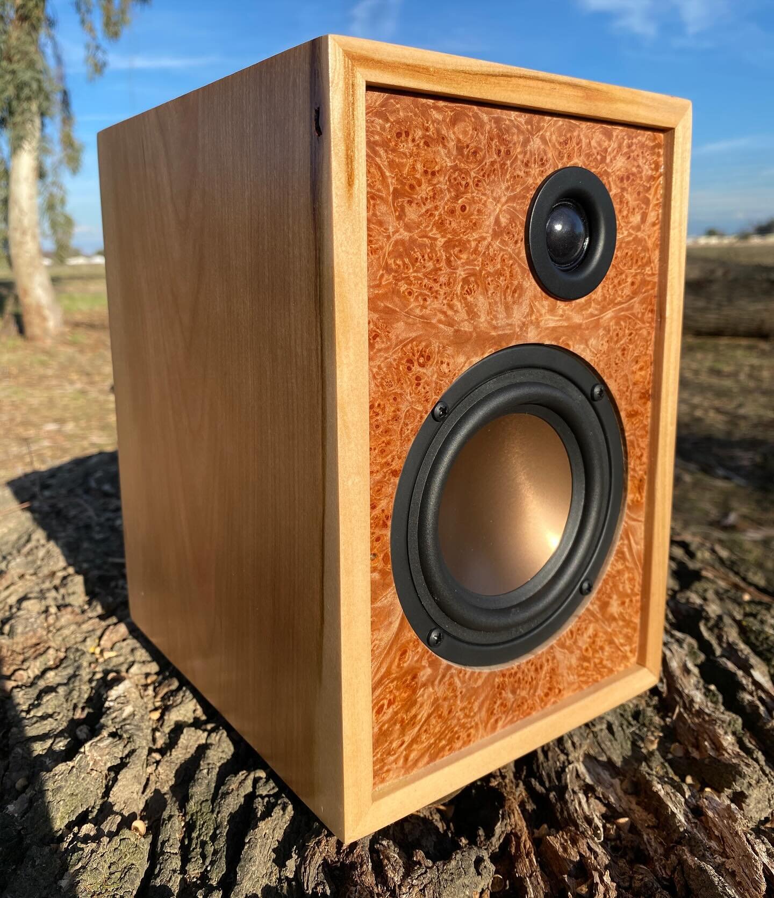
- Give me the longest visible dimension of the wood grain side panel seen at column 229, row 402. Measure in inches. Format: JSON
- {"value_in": 12.2}
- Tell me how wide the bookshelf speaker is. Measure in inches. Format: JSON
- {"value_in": 9.0}
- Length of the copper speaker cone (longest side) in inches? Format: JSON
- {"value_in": 3.1}
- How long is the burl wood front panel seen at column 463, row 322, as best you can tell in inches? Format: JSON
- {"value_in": 9.9}
